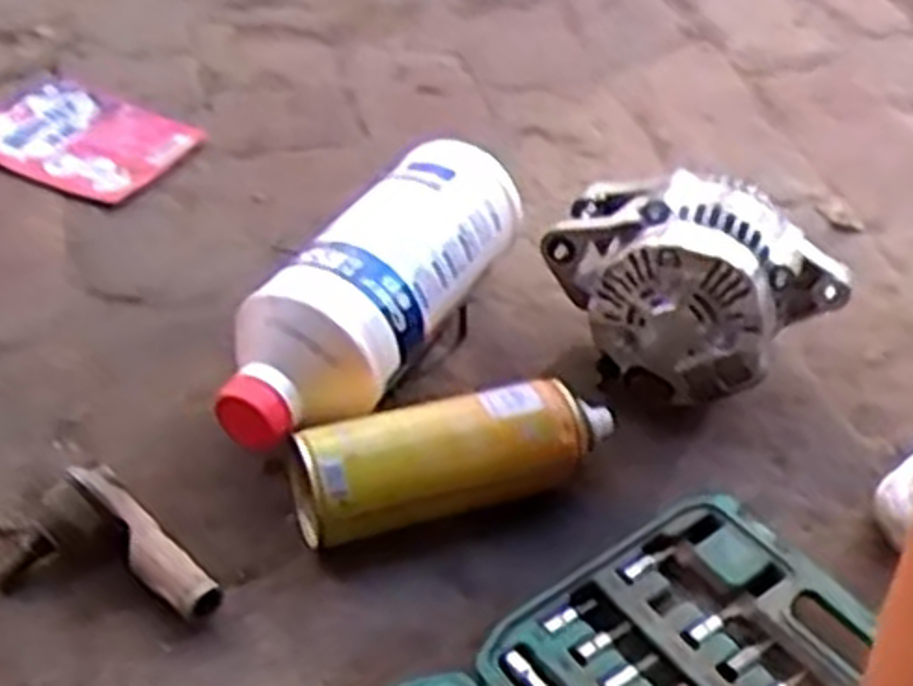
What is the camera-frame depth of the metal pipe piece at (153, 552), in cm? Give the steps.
Opposite edges: (68, 466), (210, 612)
True size parallel to the image plane ~ 11.0 cm
Size in pixels = sqrt((210 - 68)**2 + (612 - 466)**2) = 204 px
Focal length ~ 1200 px
Depth = focal length * true size / size in pixels = 1200 * 11.0 / 204 = 64.7 cm
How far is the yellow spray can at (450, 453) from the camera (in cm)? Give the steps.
Opposite edges: (292, 494), (614, 419)
True size parallel to the image plane ~ 18.8 cm
Size in pixels = sqrt((614 - 292)**2 + (494 - 419)**2) = 331 px
Depth = focal length * true size / size in pixels = 1200 * 18.8 / 331 = 68.2 cm
